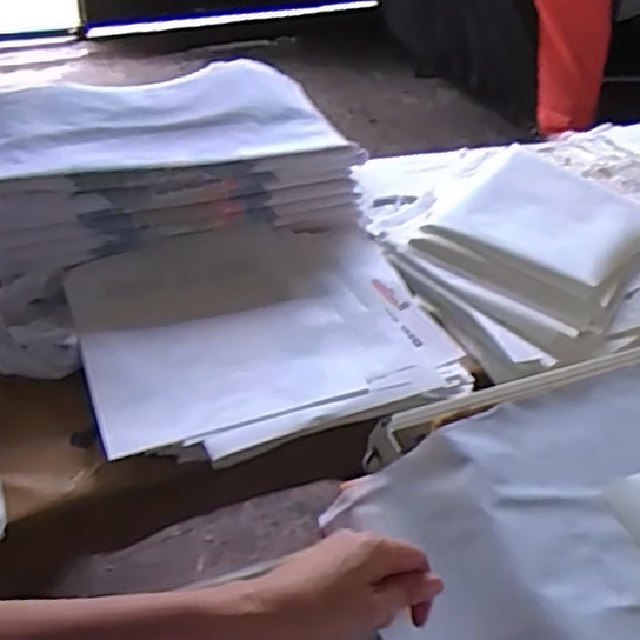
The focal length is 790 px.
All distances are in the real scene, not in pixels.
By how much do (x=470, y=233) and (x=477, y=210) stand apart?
2.06 inches

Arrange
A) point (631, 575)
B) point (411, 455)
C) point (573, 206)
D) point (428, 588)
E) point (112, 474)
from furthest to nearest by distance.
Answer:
point (573, 206), point (112, 474), point (411, 455), point (631, 575), point (428, 588)

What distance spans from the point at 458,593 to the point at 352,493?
5.53 inches

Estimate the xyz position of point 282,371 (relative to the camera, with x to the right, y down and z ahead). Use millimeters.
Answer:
(-47, 65, 1006)

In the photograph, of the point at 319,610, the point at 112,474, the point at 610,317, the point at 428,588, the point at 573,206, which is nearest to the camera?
the point at 319,610

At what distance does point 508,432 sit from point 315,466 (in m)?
0.352

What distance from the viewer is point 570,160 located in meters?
1.644

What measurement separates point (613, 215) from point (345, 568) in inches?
37.34

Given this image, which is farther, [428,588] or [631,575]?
[631,575]

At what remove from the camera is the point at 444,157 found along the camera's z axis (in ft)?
5.231

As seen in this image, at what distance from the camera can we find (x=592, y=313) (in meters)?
1.098

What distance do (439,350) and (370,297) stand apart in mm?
126

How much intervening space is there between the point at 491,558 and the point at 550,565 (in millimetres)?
46

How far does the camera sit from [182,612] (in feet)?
1.472

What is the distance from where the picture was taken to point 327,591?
45.8 cm

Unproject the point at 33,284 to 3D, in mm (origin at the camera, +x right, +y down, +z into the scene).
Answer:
(-407, -51, 1127)

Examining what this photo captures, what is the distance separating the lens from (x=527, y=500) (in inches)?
26.48

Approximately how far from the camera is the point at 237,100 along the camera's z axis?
1.329 meters

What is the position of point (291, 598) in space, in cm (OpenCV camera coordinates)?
(-1.7, 16.0, 45.6)

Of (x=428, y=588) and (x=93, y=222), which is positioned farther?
(x=93, y=222)

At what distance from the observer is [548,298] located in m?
1.128

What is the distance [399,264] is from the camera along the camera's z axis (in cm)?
121.0

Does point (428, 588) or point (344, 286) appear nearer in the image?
point (428, 588)
